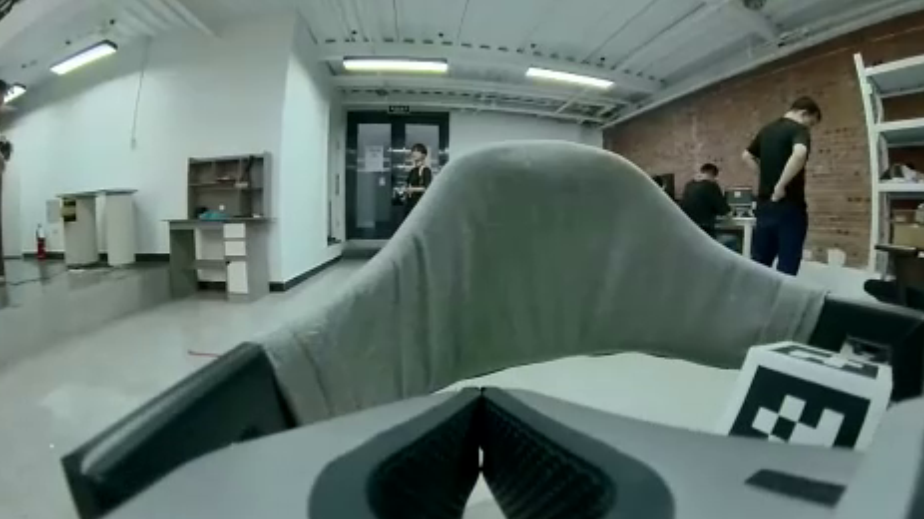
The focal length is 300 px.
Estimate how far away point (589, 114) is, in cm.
466.3
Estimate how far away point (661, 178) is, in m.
3.61
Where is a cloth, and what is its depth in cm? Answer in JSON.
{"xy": [537, 250], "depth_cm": 33.5}
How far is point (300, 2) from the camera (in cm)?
224.0
